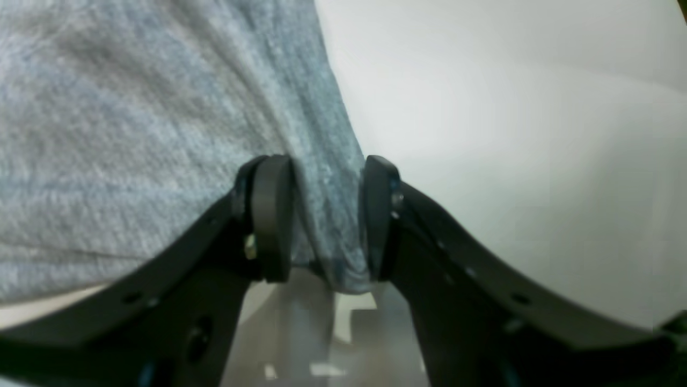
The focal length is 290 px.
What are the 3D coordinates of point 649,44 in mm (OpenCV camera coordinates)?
(169, -83, 159)

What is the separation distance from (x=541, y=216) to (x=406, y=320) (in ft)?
0.274

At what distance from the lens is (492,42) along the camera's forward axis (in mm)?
134

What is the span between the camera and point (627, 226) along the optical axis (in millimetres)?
158

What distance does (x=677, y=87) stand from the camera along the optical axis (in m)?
0.166

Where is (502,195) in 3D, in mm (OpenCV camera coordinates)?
(73, 1, 135)

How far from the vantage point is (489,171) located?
133 millimetres

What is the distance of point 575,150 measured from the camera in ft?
0.477

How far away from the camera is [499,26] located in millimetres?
135

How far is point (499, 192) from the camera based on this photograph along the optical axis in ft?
0.442

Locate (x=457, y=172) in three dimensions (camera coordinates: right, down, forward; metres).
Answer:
(0.049, -0.009, 0.129)

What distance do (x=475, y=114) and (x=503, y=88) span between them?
0.066ft

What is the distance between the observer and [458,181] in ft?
0.422

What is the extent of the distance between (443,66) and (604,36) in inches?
3.82

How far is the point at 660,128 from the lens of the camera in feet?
0.533

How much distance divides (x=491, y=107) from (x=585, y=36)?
6.9 centimetres

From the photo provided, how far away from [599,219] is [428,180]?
0.335ft
